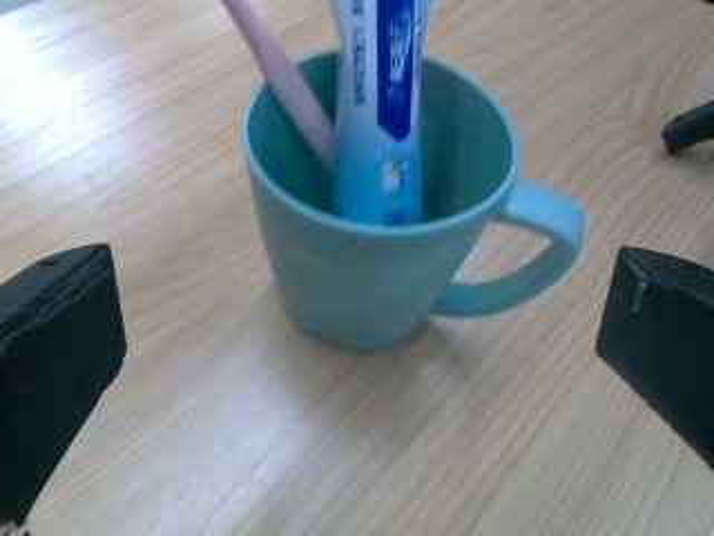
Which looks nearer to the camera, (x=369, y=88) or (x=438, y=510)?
(x=369, y=88)

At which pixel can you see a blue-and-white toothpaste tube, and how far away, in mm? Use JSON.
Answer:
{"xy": [378, 123], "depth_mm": 149}

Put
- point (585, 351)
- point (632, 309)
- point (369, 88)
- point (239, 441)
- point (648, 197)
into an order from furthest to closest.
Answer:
point (648, 197), point (585, 351), point (239, 441), point (369, 88), point (632, 309)

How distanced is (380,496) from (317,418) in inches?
1.54

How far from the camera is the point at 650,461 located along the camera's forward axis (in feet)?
0.68

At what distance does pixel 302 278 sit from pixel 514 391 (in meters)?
0.11

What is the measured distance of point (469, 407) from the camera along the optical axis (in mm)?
212

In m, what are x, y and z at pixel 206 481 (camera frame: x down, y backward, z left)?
(0.084, -0.186, 0.059)

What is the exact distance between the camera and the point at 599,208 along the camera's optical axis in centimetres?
28.2

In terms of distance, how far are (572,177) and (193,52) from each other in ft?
0.86

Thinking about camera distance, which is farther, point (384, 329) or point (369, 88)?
point (384, 329)

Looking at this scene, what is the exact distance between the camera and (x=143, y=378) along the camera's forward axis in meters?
0.20

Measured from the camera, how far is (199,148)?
0.28 metres

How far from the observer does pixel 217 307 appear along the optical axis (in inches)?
8.95

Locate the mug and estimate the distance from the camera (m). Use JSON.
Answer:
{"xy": [382, 240], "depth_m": 0.138}

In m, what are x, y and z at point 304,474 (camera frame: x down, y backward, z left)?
(0.082, -0.191, 0.021)

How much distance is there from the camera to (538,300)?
0.805 feet

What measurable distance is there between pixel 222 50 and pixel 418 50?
0.785 ft

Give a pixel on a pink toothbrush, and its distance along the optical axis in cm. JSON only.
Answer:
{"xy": [288, 90], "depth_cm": 16.3}

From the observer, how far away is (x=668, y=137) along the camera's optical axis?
30.0 centimetres
